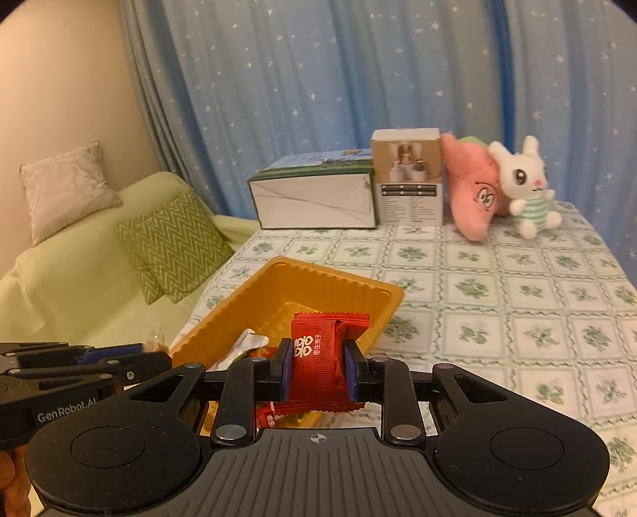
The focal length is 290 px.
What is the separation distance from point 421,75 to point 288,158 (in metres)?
0.434

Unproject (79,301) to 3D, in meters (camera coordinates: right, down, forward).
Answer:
(-0.994, 0.108, 0.948)

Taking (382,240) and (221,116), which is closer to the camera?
(382,240)

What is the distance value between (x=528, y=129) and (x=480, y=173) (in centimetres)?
24.5

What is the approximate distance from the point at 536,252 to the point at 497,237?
0.086 meters

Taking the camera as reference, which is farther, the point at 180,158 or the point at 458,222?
the point at 180,158

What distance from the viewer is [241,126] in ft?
3.539

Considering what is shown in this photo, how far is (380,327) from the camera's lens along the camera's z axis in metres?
0.313

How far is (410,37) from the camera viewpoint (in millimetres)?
571

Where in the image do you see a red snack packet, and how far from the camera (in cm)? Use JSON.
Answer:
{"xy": [323, 357], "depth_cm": 12.8}

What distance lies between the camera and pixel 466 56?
47.9 centimetres

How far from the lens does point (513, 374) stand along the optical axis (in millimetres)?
283

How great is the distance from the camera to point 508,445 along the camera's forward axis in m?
0.046

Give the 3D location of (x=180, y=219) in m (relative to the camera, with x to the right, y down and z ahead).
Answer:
(-0.584, -0.241, 1.162)

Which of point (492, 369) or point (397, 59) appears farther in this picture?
point (397, 59)

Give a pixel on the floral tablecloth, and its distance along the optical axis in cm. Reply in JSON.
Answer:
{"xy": [517, 317], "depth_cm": 34.3}

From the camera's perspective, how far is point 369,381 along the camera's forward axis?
0.310 feet

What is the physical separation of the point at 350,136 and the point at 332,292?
657 millimetres

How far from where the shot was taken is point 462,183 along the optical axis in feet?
1.686
